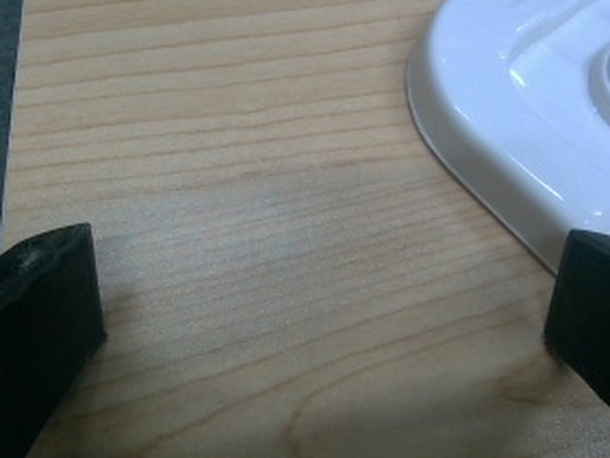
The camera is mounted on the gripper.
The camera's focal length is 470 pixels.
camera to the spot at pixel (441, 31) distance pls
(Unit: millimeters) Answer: 118 mm
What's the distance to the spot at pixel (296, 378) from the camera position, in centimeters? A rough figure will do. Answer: 10 cm
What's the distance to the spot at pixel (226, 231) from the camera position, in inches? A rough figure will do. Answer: 4 in
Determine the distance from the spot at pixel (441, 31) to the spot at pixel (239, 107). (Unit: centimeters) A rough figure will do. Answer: 5 cm
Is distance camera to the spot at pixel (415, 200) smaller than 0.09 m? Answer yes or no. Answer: No
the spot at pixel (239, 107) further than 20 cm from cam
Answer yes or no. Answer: No
